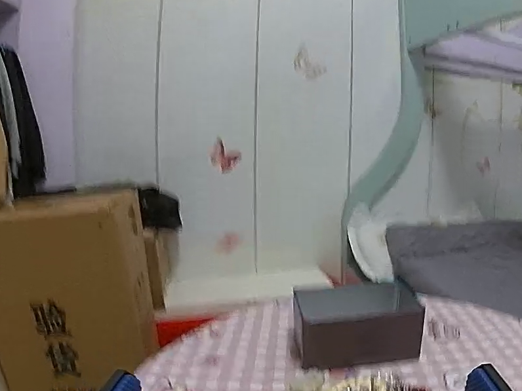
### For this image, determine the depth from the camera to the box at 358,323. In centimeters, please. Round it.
43 centimeters.

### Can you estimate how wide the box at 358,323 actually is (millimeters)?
146 millimeters.

